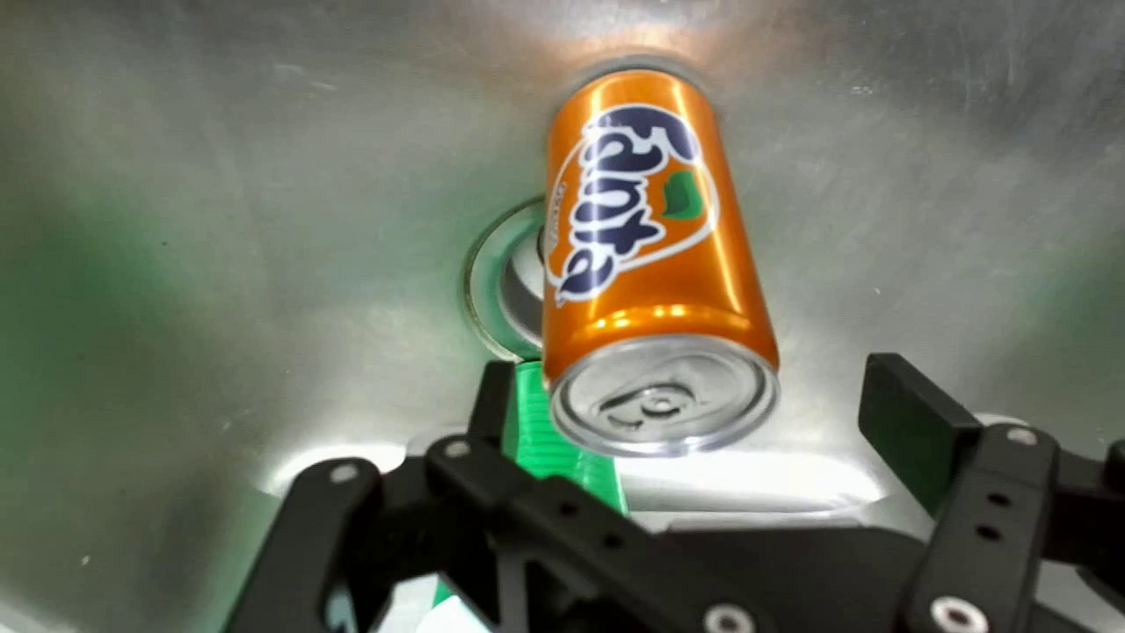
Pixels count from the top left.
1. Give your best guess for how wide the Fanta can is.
I'd put it at 0.052 m.
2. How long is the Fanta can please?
Estimated 0.114 m.
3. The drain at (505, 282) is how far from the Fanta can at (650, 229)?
About 0.138 m apart.
